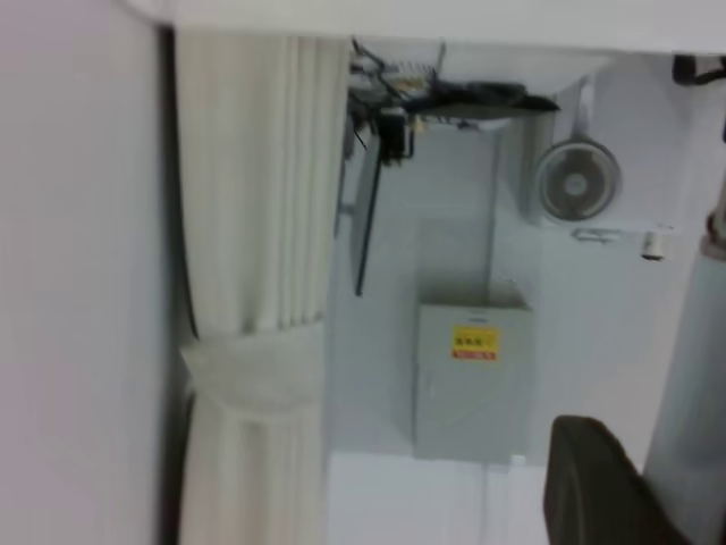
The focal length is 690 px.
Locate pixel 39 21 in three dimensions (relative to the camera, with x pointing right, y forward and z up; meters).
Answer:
(-0.245, 0.537, 0.199)

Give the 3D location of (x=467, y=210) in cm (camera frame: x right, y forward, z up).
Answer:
(53.9, 335.6, 33.0)

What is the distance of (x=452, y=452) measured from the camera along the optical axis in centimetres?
361.0

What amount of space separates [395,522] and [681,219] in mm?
2139

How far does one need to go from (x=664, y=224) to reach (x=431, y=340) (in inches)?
50.45

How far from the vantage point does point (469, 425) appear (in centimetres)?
356.5

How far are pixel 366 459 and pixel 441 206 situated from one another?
1.42 meters

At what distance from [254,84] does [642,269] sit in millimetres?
2809

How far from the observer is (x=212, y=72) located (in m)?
0.78

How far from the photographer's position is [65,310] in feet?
2.02

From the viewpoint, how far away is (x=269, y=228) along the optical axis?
0.84 m

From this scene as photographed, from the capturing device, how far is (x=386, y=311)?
3.56 meters

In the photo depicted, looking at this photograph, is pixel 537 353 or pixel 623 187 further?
pixel 537 353

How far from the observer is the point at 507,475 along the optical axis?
11.702ft

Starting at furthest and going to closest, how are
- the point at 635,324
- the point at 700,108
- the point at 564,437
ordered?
the point at 635,324 → the point at 700,108 → the point at 564,437

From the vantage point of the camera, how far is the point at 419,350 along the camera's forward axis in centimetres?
353.1

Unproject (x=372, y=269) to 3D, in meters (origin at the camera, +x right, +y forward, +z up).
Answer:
(0.080, 3.526, 0.045)

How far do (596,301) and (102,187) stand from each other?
294.4 cm

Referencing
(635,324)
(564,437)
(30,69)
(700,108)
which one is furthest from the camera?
(635,324)

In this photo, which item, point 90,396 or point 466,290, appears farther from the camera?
point 466,290

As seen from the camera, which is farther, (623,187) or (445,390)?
(445,390)

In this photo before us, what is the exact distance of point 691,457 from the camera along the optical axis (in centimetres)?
11.5

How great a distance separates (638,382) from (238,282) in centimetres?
289.3
